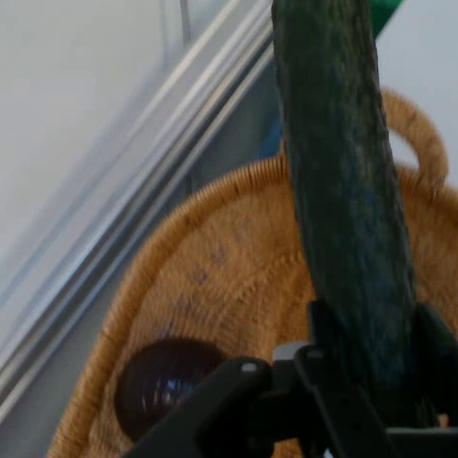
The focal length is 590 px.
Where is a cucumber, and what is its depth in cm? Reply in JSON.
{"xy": [346, 195], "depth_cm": 16.0}
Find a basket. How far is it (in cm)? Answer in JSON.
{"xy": [213, 254], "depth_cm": 43.0}
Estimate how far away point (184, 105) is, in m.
0.594
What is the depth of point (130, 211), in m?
0.558
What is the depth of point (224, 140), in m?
0.652
